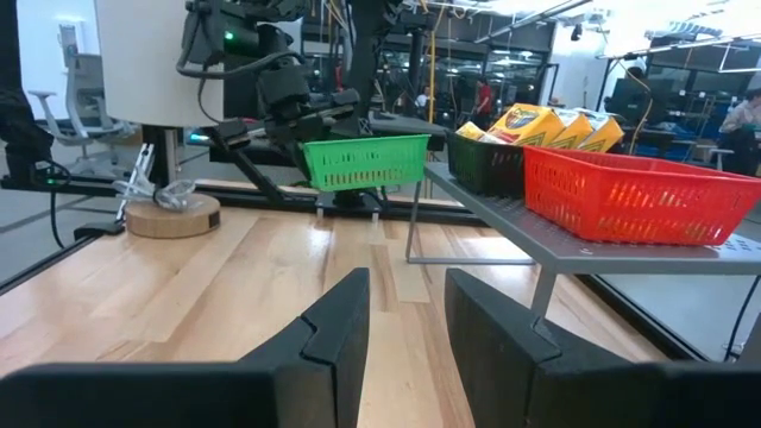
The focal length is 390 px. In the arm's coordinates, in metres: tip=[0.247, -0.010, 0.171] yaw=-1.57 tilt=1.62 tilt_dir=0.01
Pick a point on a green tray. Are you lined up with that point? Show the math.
Green tray: pixel (365, 162)
Going straight down, the gripper lands: below the picture
Error right in the picture: about -0.023 m
Error up in the picture: about 0.377 m
Picture right, in the arm's axes = (cos(yaw), sin(yaw)) = (cos(-1.57), sin(-1.57)) = (0.001, -1.000)
Picture up, in the arm's axes = (-sin(yaw), cos(yaw)) = (1.000, 0.001)
Move = error right * picture right + error up * picture up = -0.023 * (0.001, -1.000) + 0.377 * (1.000, 0.001) = (0.377, 0.023) m
New position = tip + move = (0.247, -0.010) + (0.377, 0.023) = (0.624, 0.013) m
Length of the move = sqrt(0.377^2 + 0.023^2) = 0.378 m
Lined up (within 0.02 m)? 0.378 >= 0.02, so no
